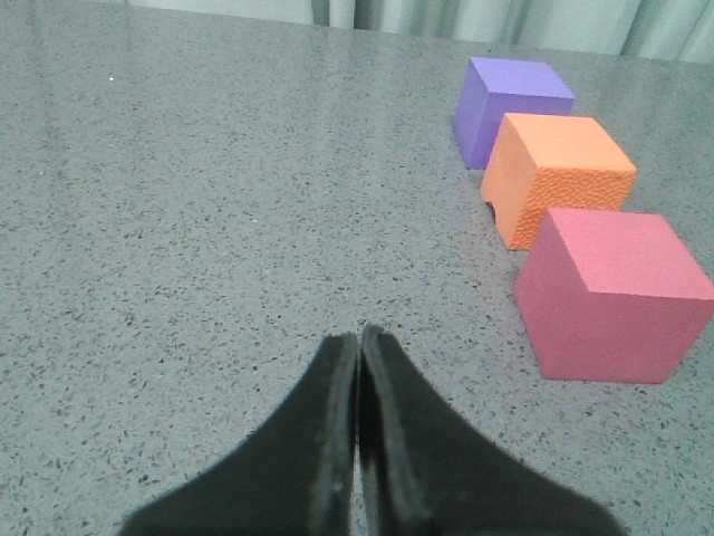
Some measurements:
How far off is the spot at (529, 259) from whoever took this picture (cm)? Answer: 28.5 centimeters
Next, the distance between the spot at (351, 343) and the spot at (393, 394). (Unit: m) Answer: 0.026 meters
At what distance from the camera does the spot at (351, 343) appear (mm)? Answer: 115 millimeters
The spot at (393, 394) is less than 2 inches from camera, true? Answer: No
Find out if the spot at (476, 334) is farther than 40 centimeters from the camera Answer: No
